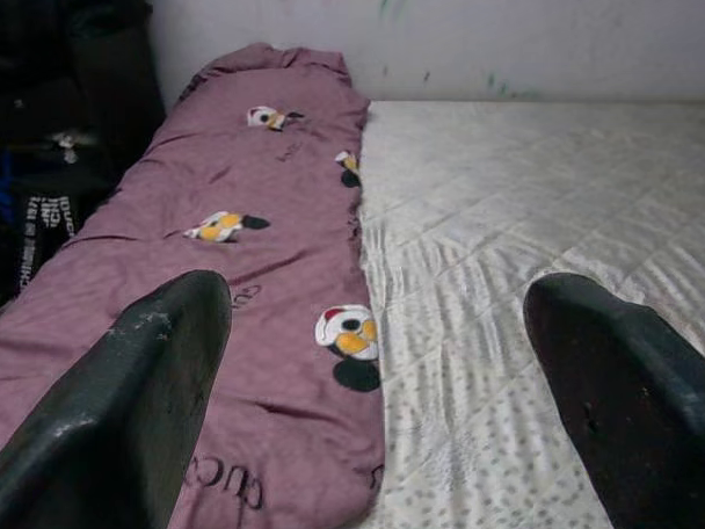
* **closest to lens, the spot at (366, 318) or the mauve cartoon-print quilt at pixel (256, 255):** the spot at (366, 318)
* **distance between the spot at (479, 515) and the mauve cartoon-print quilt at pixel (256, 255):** 442 millimeters
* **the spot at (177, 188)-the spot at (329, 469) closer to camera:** the spot at (329, 469)
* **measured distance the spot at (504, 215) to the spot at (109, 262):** 646 millimeters
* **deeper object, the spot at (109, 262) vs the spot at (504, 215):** the spot at (504, 215)
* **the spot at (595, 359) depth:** 75 millimeters
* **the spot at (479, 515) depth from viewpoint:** 411 millimeters
